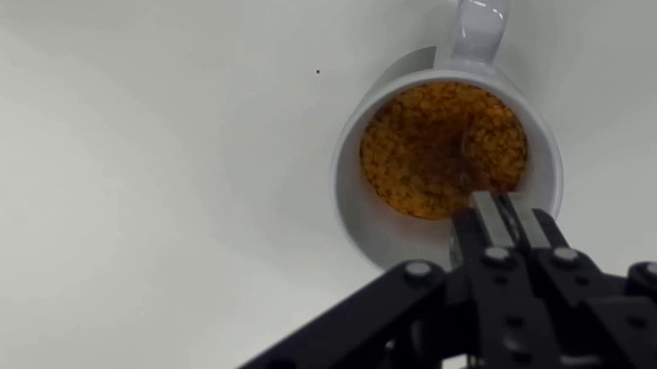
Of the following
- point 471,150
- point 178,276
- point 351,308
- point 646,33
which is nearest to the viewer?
point 351,308

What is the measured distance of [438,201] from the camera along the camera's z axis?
0.240 metres

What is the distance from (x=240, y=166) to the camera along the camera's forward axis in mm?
329

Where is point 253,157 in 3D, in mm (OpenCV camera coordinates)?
(-42, -16, 325)

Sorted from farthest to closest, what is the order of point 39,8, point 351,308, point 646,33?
1. point 39,8
2. point 646,33
3. point 351,308

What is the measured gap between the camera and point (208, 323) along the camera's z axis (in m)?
0.372

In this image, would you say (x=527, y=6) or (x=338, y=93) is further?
(x=338, y=93)

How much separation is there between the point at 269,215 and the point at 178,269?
0.072m

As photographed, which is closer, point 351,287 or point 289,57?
point 289,57

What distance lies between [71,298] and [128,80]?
6.11 inches

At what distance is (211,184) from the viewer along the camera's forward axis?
336mm

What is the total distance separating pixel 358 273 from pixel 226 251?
0.082 metres

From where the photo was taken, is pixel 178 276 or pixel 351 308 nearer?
pixel 351 308

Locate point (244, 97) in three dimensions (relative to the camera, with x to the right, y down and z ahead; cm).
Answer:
(-4.6, -4.9, 31.3)

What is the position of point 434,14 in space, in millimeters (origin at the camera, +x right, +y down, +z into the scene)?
(55, -88, 278)

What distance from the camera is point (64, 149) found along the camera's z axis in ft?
1.132

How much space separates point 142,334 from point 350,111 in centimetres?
20.8

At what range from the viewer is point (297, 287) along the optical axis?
0.351 meters

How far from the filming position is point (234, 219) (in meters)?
0.341

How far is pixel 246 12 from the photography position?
0.972 feet

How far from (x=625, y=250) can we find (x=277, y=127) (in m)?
0.211

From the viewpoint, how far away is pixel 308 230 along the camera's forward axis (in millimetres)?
335

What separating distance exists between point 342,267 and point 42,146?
19.2cm
